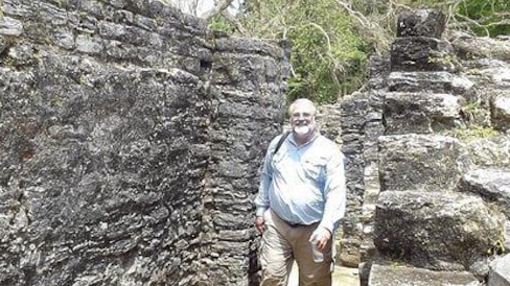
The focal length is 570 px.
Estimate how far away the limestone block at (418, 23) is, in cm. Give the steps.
Edge pixels: (396, 22), (445, 24)
Real size ≈ 29.4 cm
Apparent size = √((445 - 396)² + (24 - 22)²) = 49 px
Distance = focal length · real size / apparent size = 570 · 29.4 / 49 = 342.0 cm
